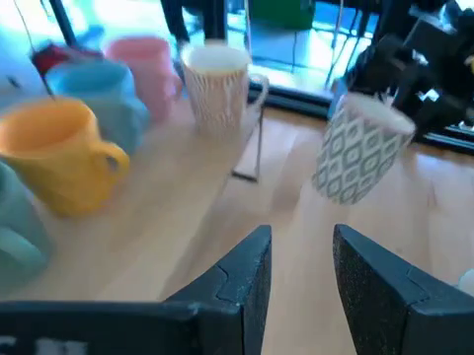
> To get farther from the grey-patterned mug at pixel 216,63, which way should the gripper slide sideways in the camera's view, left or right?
right
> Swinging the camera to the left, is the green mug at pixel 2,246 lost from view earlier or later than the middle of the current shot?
later
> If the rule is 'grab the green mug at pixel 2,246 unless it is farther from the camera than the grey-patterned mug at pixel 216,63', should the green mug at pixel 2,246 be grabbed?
yes
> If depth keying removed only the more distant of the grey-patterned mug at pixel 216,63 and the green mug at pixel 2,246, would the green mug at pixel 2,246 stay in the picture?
yes
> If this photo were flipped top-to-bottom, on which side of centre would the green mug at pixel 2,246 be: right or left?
left
